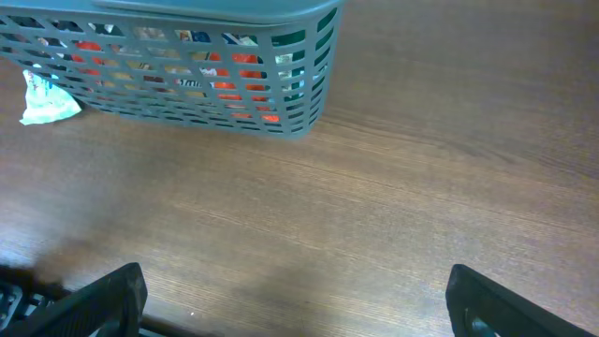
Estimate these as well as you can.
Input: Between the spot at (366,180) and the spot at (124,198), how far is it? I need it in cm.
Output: About 34.8 cm.
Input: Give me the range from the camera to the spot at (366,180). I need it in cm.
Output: Roughly 42.1 cm.
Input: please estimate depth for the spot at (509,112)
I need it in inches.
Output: The spot at (509,112) sits about 17.2 in away.
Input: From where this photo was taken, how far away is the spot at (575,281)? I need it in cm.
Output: About 35.8 cm.
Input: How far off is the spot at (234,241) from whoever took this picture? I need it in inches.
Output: Its depth is about 16.0 in.
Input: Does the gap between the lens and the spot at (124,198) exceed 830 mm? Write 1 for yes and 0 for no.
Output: 0
